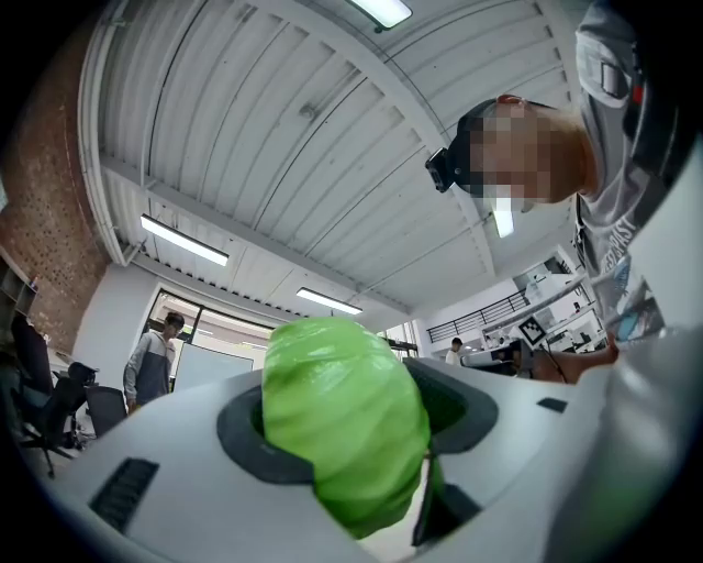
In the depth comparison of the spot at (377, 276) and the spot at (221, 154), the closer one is the spot at (221, 154).
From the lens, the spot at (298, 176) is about 135cm away.
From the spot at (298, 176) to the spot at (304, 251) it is 99cm.
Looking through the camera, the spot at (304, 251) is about 214cm away.
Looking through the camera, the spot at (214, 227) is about 143cm away.
